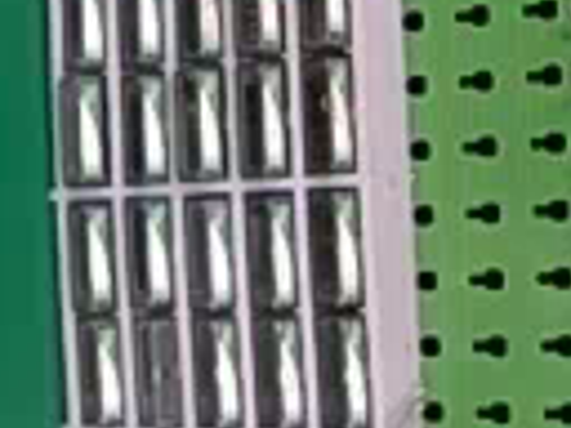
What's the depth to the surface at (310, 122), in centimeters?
60.5cm
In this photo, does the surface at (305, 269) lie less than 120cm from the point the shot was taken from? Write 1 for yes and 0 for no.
1
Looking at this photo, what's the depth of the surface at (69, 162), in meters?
0.652m
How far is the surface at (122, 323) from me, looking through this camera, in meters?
0.646m
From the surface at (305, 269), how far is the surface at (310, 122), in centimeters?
9.2cm
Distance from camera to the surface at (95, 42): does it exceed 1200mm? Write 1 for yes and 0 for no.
0
